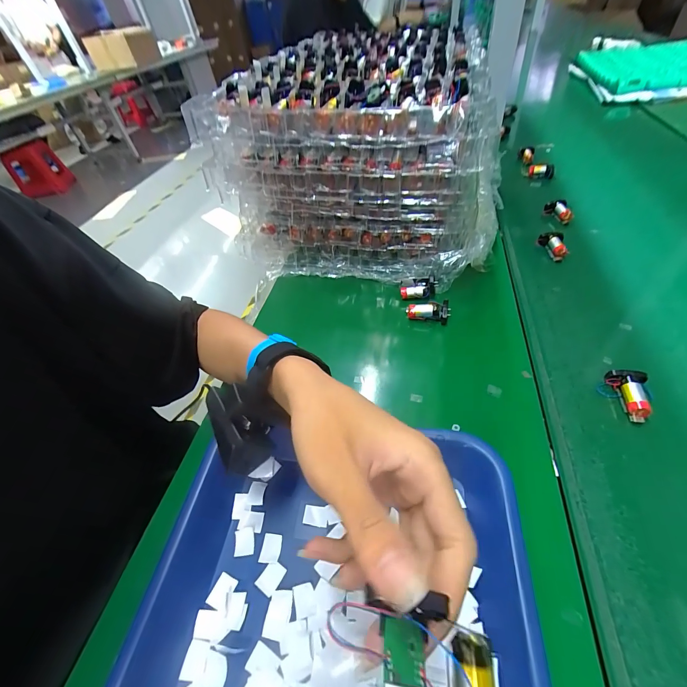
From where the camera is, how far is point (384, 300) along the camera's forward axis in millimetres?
485

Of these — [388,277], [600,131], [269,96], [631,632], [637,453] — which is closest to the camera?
[631,632]

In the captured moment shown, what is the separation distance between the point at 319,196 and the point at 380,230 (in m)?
0.10

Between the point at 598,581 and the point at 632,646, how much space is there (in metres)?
0.04

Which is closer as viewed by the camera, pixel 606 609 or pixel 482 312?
pixel 606 609

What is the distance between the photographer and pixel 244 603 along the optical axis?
0.23 metres

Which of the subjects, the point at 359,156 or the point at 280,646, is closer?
the point at 280,646

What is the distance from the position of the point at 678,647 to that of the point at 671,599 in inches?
1.03

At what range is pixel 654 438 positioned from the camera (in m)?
0.29

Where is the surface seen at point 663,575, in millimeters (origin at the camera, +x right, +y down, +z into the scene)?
(230, 167, 232)

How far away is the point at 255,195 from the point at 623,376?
1.517 ft

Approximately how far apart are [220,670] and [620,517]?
0.31m

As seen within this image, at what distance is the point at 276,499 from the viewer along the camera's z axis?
280mm

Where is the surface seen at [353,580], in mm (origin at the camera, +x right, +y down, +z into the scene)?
(7, 174, 237)

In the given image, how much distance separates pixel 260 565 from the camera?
24.8 cm

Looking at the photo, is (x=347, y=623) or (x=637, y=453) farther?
(x=637, y=453)

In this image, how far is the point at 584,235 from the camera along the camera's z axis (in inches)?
20.21

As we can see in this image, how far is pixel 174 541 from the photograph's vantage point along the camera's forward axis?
0.26 m

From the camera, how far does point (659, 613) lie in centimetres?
21.9

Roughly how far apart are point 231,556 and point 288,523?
4.9cm

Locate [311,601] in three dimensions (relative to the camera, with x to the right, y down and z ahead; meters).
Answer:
(-0.023, 0.185, 0.231)

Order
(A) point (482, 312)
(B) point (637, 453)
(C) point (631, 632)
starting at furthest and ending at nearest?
(A) point (482, 312), (B) point (637, 453), (C) point (631, 632)

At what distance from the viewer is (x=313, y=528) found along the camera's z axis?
26.3 centimetres
